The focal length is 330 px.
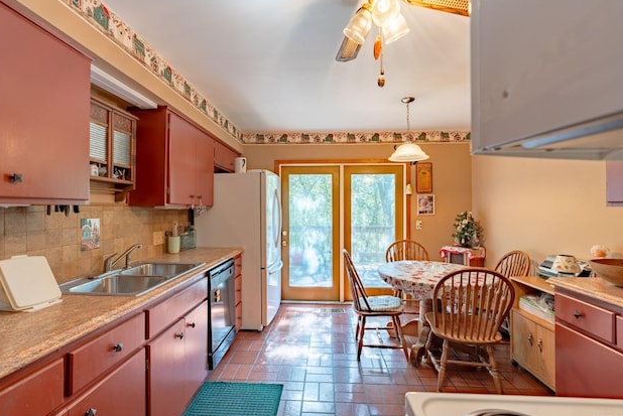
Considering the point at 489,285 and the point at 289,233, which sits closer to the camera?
the point at 489,285

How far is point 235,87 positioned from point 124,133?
98 cm

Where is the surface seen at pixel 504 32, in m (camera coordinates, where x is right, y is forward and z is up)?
(0.23, 0.40, 0.21)

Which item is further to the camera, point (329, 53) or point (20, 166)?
point (329, 53)

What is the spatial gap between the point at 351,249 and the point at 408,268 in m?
1.54

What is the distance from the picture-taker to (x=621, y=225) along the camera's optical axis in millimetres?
2310

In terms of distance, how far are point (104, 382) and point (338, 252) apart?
134 inches

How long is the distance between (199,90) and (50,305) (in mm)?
2057

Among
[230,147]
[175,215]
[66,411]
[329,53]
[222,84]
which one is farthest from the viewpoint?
[230,147]

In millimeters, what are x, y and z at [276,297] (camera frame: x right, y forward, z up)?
(-408, 3838, -1054)

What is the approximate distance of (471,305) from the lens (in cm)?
229

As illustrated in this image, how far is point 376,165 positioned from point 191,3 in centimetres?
320

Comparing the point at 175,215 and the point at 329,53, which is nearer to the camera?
the point at 329,53

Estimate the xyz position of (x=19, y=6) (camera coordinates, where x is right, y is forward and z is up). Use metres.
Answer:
(-1.10, 1.22, 0.76)

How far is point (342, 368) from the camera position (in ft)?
8.61

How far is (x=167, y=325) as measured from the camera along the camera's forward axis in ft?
5.92

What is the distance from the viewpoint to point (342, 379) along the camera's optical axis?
246 centimetres

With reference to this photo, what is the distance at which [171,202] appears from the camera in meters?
2.50

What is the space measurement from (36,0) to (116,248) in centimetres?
156

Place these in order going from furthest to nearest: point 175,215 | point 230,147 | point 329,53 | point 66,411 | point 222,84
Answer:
point 230,147, point 175,215, point 222,84, point 329,53, point 66,411

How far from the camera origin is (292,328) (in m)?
3.46

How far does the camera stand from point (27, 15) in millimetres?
1259

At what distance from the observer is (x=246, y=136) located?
4459mm
